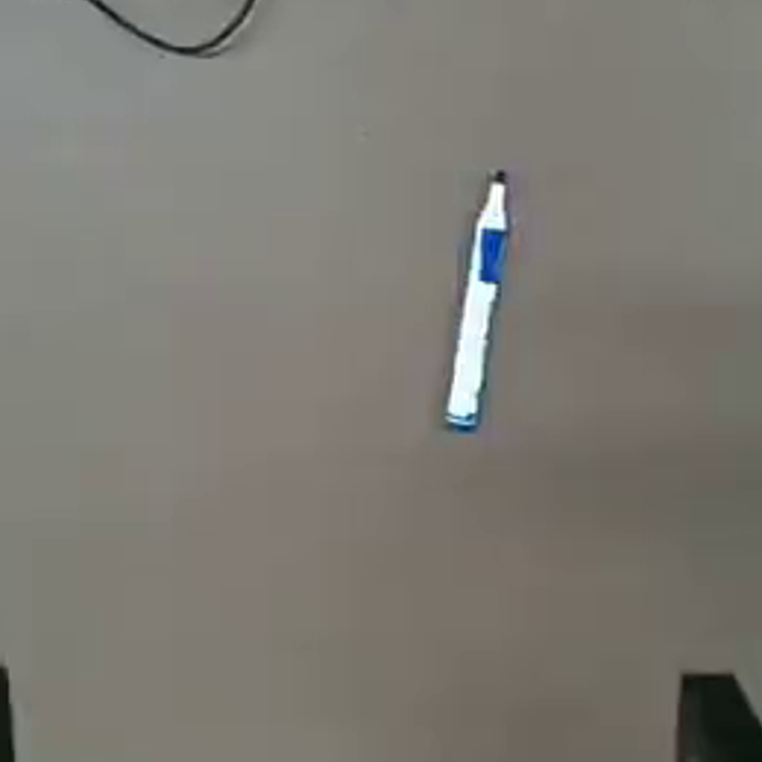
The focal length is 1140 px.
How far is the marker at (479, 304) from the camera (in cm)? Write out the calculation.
True size ≈ 13.6 cm
Edge pixels: (459, 430), (500, 175)
Size in pixels = sqrt((500 - 459)^2 + (430 - 175)^2) = 258 px
Depth = focal length * true size / size in pixels = 1140 * 13.6 / 258 = 60.1 cm
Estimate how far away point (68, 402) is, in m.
0.611
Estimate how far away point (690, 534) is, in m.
0.619
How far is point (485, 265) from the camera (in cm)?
59.6
